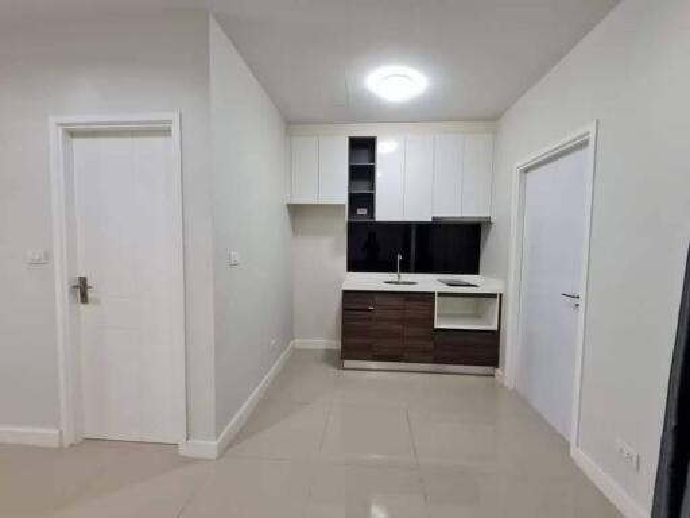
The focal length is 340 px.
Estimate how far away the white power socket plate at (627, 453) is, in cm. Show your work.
Edge pixels: (616, 442), (639, 464)
Physical span ≈ 16.3 cm
Span in the image = √((639 − 616)² + (464 − 442)²) = 32 px
Distance from the camera = focal length × physical span / span in the image = 340 × 16.3 / 32 = 173.2 cm
